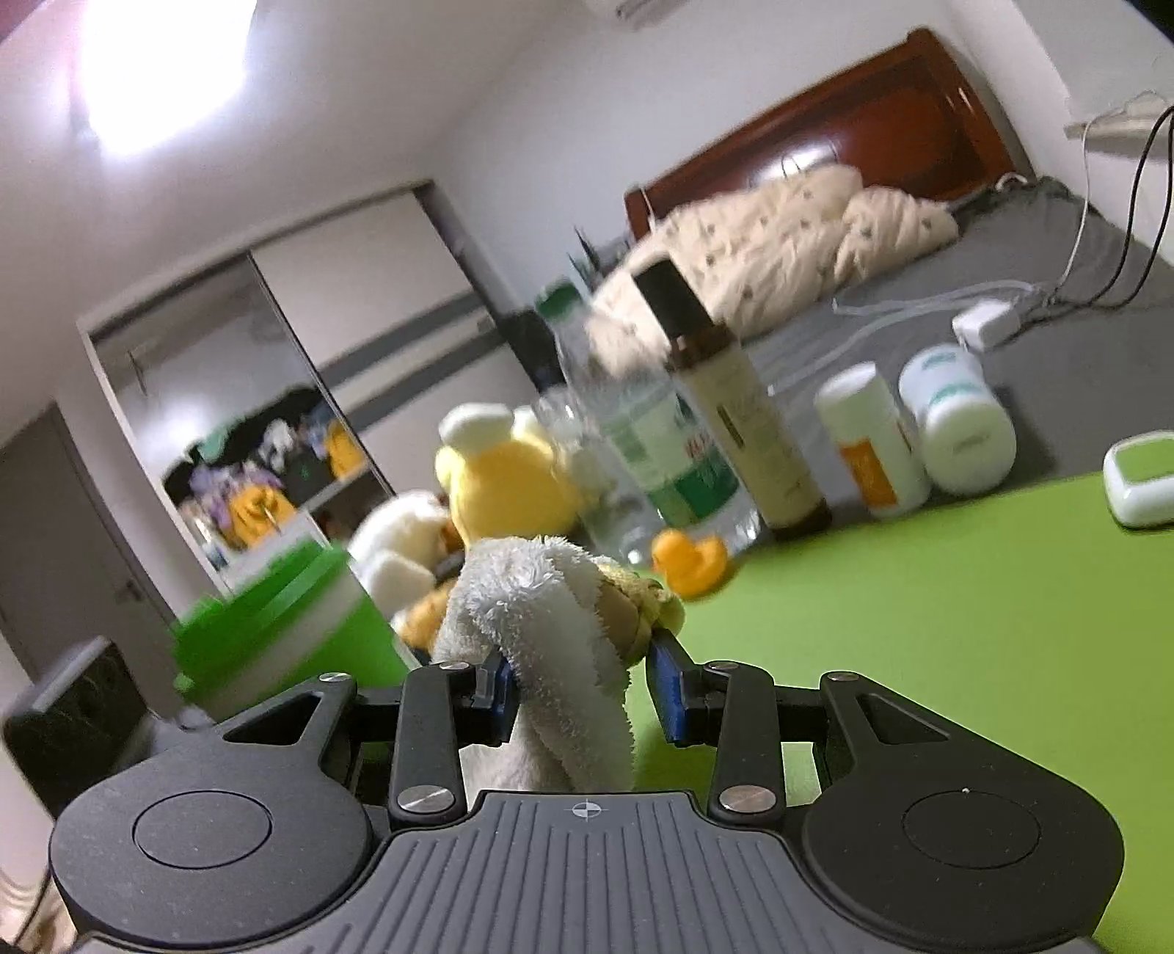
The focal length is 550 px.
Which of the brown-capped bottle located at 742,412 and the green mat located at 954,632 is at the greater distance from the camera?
brown-capped bottle
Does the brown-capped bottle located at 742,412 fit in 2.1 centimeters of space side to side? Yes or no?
no
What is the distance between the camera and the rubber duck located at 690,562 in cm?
34.2
